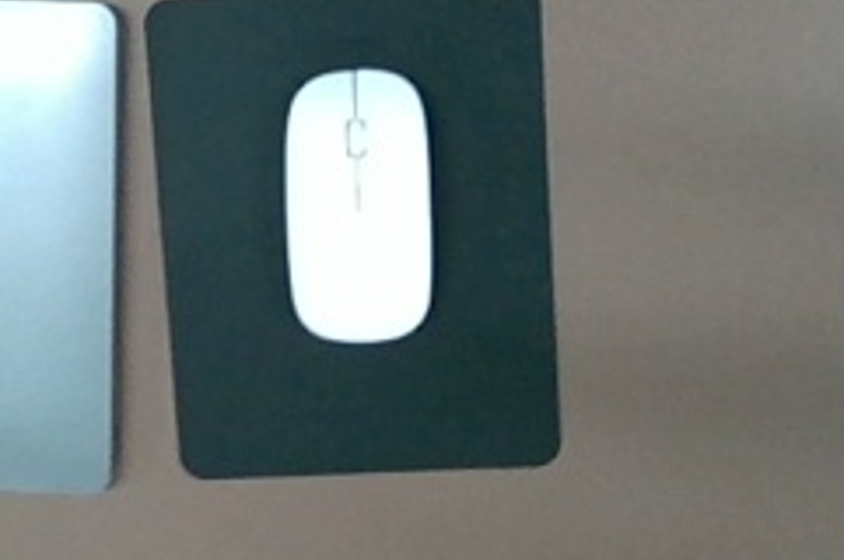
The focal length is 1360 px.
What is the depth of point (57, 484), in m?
0.589
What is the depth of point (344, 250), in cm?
56.3
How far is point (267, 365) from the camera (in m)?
0.585
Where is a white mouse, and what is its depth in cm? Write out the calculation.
Pixel: (358, 155)
Edge pixels: (353, 70), (364, 340)
Span in the image = sqrt((364 - 353)^2 + (340 - 70)^2) = 270 px
True span: about 11.2 cm
Depth = focal length * true span / span in the image = 1360 * 11.2 / 270 = 56.4 cm
